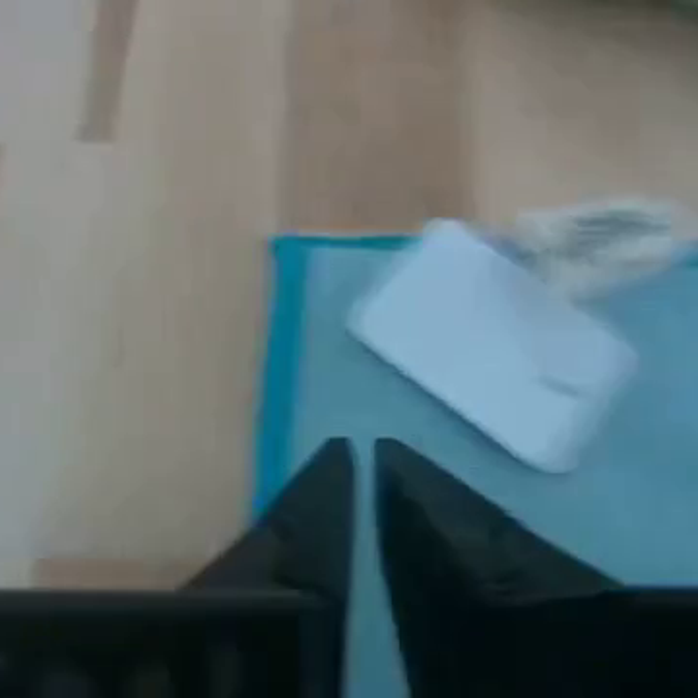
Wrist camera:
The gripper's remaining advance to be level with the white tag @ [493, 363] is 2.5 centimetres.
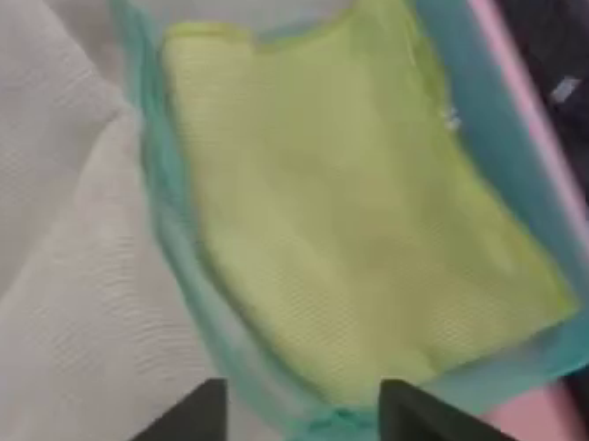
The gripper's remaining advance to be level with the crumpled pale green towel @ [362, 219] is 9.6 centimetres.
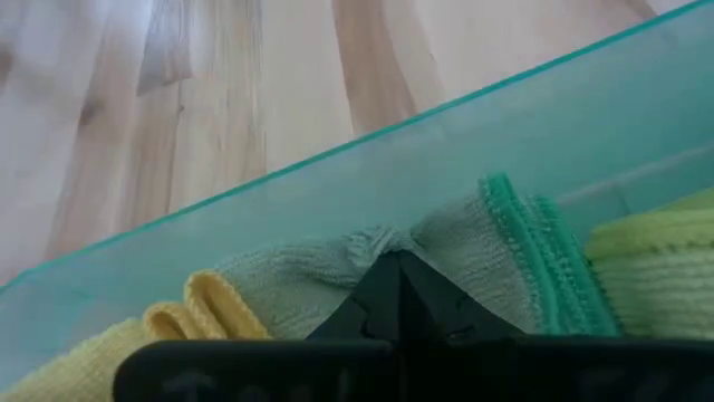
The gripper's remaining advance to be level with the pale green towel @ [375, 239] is 0.6 centimetres.
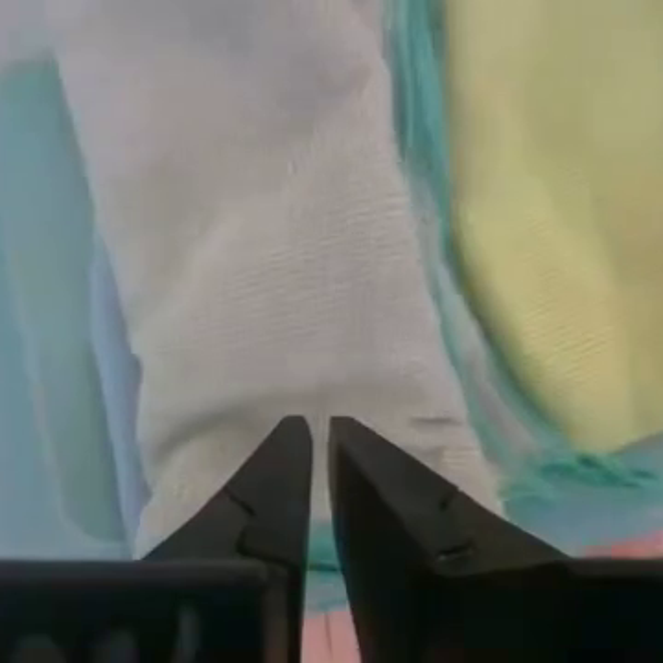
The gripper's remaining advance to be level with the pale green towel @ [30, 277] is 8.8 centimetres.
